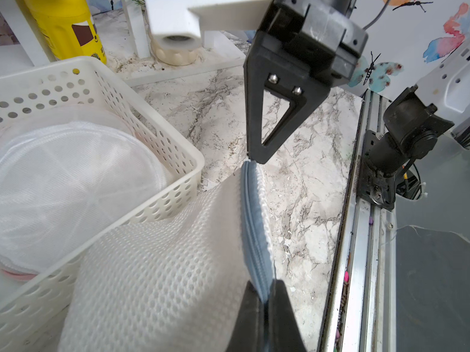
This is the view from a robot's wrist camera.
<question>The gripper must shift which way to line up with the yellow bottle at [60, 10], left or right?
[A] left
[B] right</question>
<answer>[A]</answer>
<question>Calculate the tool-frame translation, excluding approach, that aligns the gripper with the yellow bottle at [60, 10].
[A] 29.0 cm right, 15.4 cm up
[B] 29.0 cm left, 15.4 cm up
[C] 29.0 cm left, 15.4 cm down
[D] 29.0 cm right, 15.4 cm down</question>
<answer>[B]</answer>
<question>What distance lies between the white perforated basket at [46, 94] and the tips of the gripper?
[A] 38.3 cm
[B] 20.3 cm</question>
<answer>[A]</answer>
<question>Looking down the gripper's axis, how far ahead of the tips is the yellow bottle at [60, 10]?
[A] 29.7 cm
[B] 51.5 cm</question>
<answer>[A]</answer>
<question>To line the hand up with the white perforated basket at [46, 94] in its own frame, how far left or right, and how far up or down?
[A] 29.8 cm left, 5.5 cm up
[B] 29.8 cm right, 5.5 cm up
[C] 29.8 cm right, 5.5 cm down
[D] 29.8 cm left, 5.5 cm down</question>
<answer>[A]</answer>
